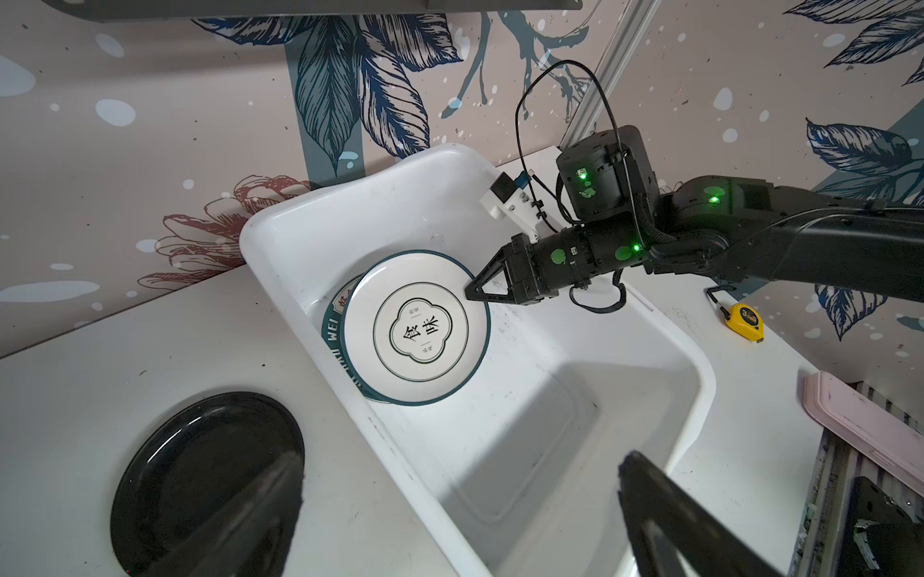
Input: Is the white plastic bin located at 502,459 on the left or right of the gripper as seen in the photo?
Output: right
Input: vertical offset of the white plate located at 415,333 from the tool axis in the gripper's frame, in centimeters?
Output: down by 16
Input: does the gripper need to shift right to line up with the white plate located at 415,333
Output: Nope
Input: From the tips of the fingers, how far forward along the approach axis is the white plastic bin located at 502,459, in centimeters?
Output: 19
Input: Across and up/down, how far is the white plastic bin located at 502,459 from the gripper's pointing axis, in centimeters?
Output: right by 5, then down by 26
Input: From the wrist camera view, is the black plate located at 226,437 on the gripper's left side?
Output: Yep
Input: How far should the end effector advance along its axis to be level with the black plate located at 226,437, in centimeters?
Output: 17
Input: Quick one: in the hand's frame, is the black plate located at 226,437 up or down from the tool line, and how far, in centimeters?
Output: down by 19
